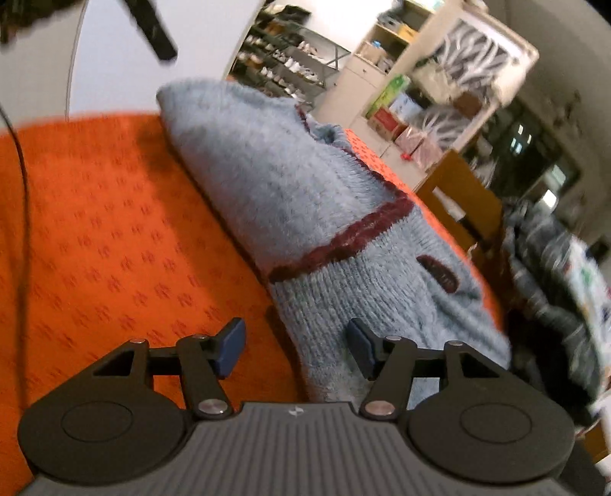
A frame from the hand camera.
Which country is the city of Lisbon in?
Portugal
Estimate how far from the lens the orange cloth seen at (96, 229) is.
17.8cm
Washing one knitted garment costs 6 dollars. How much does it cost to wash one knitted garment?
6 dollars
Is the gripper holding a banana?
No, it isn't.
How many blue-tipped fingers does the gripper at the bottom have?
Two
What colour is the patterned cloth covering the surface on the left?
It is orange with a darker reddish pattern.
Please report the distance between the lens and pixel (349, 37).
196.8cm
